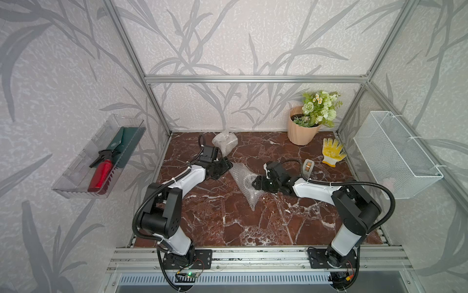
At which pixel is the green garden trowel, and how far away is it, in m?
(126, 140), 0.761 m
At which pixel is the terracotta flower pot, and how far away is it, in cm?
(295, 131), 105.2 cm
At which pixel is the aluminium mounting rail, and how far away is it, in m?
(284, 259), 0.762 m
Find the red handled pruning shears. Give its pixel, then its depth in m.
(102, 165), 0.626 m
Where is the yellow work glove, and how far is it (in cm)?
(331, 152), 111.0 cm
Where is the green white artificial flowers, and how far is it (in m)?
(319, 108), 0.967 m
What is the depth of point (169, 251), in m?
0.578
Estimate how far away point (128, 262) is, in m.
0.755
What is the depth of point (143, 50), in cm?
85.7
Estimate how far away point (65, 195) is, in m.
0.554
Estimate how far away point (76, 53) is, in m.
0.601
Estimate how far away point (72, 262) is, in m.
0.592
